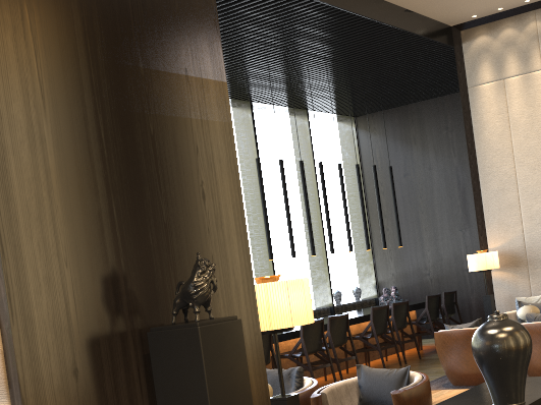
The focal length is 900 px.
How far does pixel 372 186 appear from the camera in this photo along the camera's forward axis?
51.1 ft

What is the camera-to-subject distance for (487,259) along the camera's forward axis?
10790 millimetres

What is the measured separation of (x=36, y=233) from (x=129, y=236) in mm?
417

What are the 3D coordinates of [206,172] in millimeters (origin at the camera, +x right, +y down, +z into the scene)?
(-255, -117, 3655)

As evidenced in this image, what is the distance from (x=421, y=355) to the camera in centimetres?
1247

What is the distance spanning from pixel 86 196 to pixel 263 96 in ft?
33.1

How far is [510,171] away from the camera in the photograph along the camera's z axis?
11060 millimetres

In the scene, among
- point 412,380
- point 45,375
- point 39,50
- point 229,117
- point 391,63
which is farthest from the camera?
point 391,63

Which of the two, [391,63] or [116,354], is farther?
[391,63]

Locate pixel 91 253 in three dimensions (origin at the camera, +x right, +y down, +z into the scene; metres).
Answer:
(-0.61, 0.18, 3.08)

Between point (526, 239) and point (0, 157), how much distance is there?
9024 millimetres

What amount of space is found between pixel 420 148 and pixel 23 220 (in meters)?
12.7

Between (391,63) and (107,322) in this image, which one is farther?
(391,63)

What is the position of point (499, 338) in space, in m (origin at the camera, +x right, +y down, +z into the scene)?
(1.16, 0.68, 4.47)

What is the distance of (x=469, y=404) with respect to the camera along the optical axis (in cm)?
473

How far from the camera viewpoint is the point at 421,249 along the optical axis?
1504 cm

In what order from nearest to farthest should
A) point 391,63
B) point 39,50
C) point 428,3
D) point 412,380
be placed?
point 39,50 → point 412,380 → point 428,3 → point 391,63

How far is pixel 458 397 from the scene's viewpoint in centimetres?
502

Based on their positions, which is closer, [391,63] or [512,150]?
[512,150]

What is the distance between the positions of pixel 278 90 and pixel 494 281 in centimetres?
404

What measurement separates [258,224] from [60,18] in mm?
9981

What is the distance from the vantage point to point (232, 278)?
3.68 m

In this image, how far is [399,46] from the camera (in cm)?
1114
